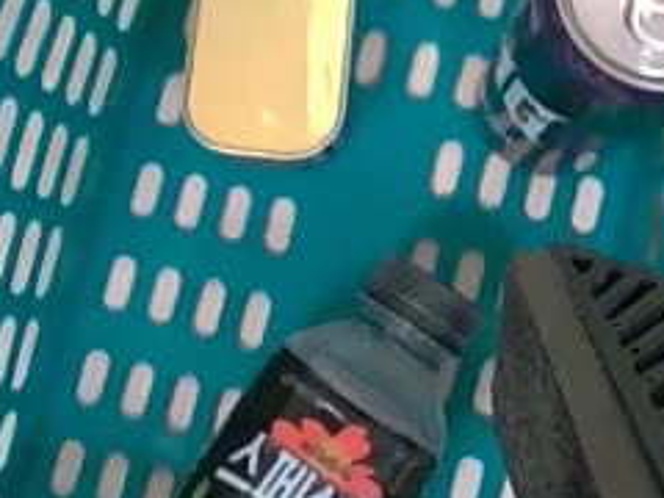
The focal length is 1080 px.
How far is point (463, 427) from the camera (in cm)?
39.9
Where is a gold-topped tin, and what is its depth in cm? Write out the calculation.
Position in the image: (266, 81)
Edge pixels: (191, 8), (348, 23)
Size in pixels = √((348 − 191)² + (23 − 8)²) = 158 px
True size ≈ 5.5 cm
Distance = focal length × true size / size in pixels = 1080 × 5.5 / 158 = 37.6 cm
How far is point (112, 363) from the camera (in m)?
0.415
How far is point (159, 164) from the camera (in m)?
0.423
